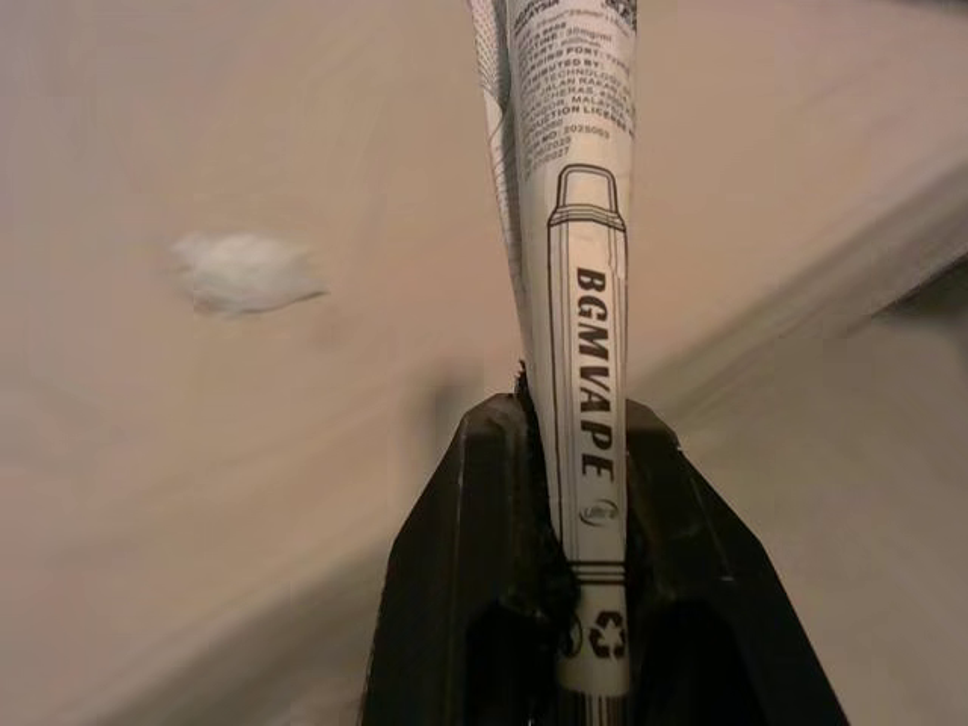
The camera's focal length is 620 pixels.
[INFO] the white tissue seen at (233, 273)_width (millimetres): 48
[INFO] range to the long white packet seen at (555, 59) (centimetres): 8.8
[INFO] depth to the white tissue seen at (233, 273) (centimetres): 37.0
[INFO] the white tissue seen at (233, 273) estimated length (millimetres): 81
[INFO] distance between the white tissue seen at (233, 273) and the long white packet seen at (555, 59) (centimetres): 32.4
